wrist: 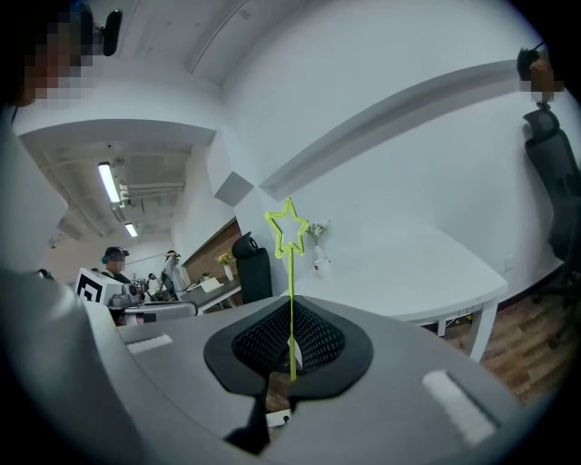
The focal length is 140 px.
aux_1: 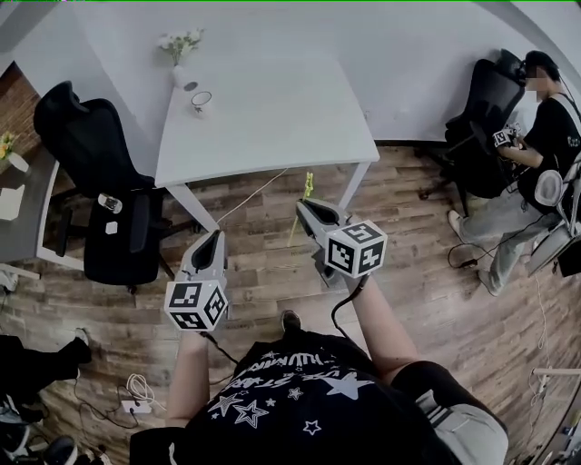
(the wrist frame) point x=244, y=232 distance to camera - 1.232 metres
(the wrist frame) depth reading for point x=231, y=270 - 1.793 metres
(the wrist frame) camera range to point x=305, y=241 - 1.078 metres
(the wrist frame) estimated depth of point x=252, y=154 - 1.011 metres
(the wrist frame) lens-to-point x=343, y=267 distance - 0.703 metres
